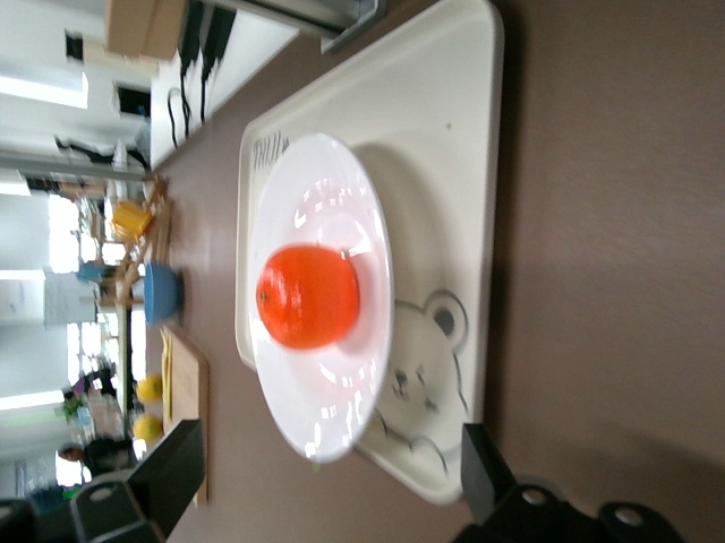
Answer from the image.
(1) The orange at 308,296 — depth?
A) 28 centimeters
B) 16 centimeters
Solution: A)
(2) For my lab report, what is the width of the orange at 308,296?
A) 18 centimeters
B) 28 centimeters
C) 11 centimeters
D) 7 centimeters
Solution: D)
(3) Tell me the distance between the orange at 308,296 and the plate at 330,420.
A) 20 centimeters
B) 9 centimeters
Solution: B)
